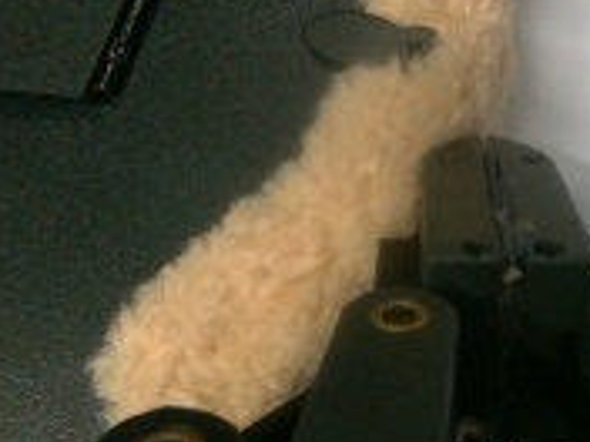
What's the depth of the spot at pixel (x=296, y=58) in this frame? roughly 12.5 centimeters
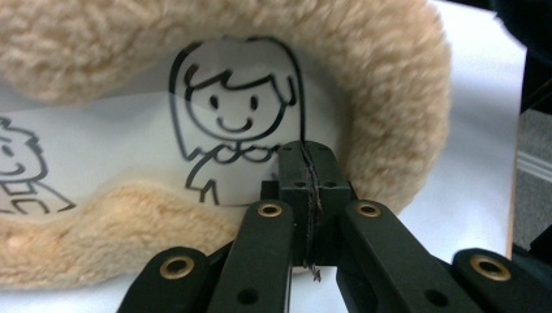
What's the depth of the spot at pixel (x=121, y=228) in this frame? roughly 10.1 centimeters
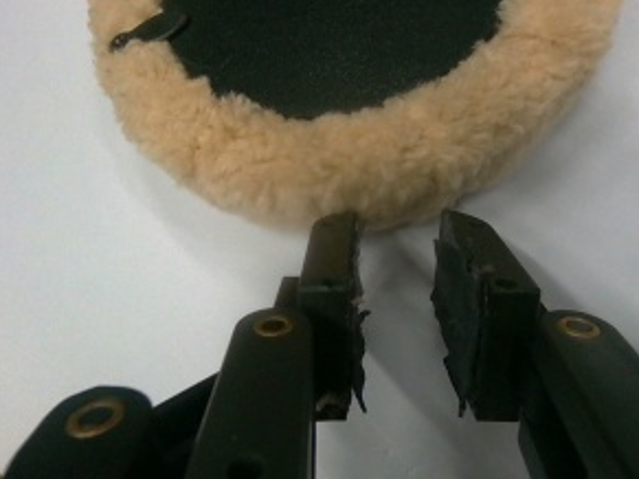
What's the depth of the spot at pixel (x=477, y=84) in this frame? roughly 10.2 centimeters
